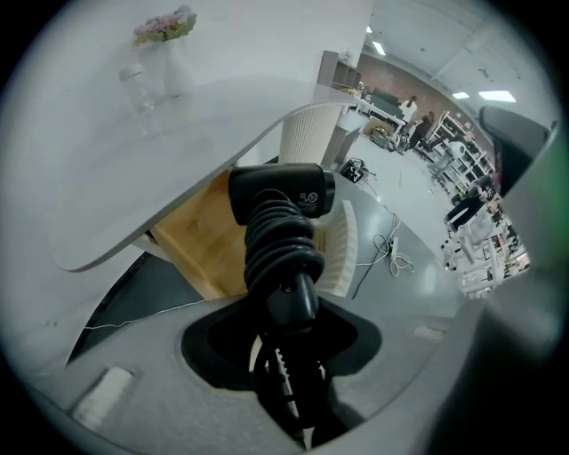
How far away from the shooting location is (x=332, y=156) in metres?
1.285

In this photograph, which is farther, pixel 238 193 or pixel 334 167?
pixel 334 167

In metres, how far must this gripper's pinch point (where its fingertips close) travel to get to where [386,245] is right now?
1.234

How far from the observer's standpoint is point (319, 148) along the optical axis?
683mm

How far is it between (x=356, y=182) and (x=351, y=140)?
586 millimetres

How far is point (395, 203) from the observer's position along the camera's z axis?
1.742 m

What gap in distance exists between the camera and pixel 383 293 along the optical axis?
798 millimetres

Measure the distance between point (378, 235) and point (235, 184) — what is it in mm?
1264

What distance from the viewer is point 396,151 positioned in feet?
9.011

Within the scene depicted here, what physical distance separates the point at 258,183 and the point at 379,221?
134.4 cm

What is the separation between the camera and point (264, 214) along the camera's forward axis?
10.4 cm

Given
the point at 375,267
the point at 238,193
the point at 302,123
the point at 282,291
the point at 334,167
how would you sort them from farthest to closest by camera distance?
the point at 334,167 → the point at 375,267 → the point at 302,123 → the point at 238,193 → the point at 282,291

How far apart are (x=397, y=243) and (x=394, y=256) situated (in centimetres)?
17.0

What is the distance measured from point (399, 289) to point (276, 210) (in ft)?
4.262

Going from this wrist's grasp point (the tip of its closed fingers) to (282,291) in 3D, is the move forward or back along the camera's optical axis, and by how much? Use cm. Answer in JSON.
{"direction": "back", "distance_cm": 3.4}

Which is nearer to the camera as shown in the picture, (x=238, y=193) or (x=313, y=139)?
(x=238, y=193)

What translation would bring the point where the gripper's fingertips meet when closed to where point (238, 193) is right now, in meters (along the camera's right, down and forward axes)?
(-0.052, -0.086, 0.020)

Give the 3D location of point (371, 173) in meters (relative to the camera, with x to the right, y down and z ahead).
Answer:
(1.504, -0.882, 1.954)

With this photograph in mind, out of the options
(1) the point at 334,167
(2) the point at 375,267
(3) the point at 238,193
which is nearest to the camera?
(3) the point at 238,193

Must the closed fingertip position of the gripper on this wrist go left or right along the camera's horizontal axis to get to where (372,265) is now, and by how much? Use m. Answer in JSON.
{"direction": "right", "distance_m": 0.674}

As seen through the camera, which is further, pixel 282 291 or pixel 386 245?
pixel 386 245

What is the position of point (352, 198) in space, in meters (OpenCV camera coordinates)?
(0.664, -0.257, 1.178)

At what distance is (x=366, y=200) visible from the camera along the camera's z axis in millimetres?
1203

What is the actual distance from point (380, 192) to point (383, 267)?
1.439m

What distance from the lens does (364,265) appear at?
88.5cm

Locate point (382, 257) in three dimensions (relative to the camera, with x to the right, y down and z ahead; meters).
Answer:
(0.813, 0.258, 0.928)

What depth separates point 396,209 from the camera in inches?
66.12
